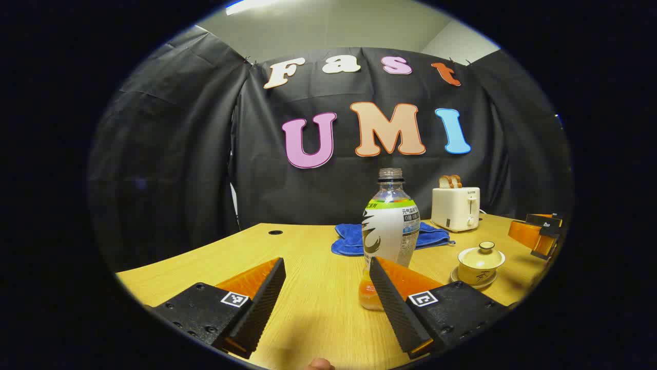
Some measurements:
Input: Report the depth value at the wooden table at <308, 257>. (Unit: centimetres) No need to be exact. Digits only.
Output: 38
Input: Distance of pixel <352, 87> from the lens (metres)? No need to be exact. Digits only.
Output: 0.70
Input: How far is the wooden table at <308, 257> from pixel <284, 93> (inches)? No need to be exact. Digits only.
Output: 36
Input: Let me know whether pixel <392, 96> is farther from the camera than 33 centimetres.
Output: yes
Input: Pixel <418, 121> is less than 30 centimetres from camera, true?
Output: no
